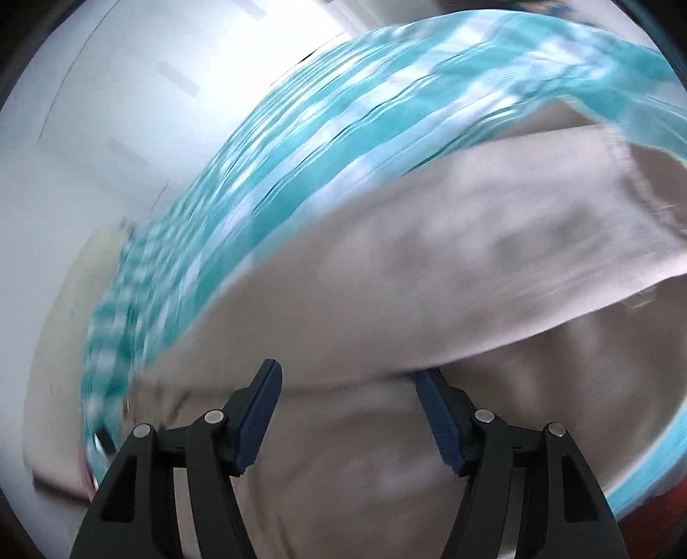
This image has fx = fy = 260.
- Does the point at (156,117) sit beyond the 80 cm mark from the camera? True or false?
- True.
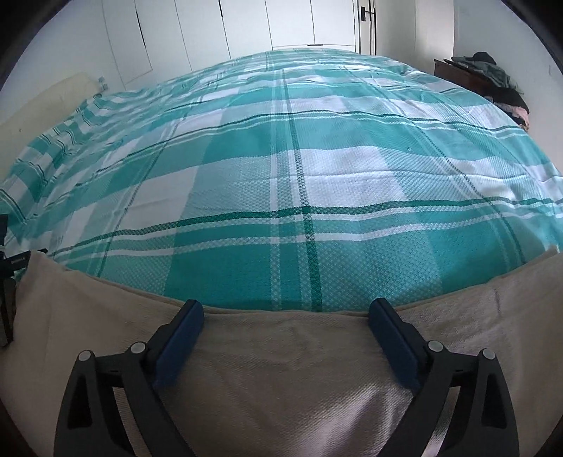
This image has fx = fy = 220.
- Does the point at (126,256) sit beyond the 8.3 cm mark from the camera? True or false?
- True.
